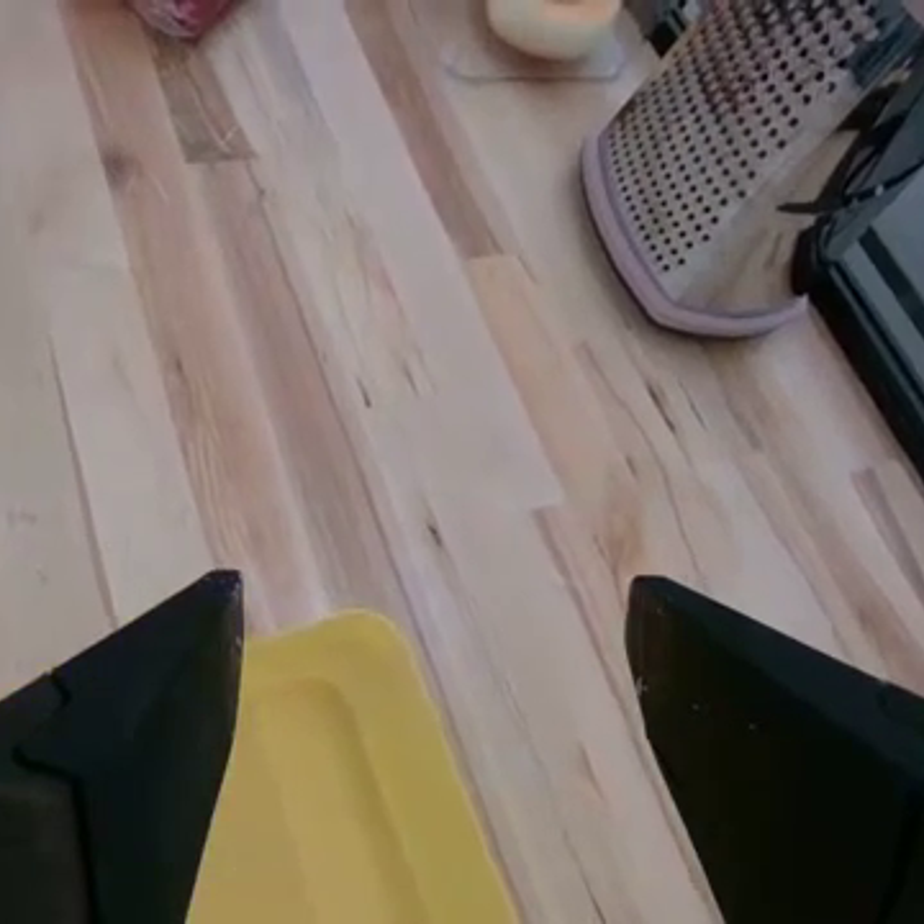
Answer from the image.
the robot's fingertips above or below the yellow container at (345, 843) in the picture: Above.
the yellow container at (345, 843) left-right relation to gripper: Left.
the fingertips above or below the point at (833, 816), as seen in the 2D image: Above.
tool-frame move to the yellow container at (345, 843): 1.7 cm left, 19.2 cm down, 15.3 cm forward.
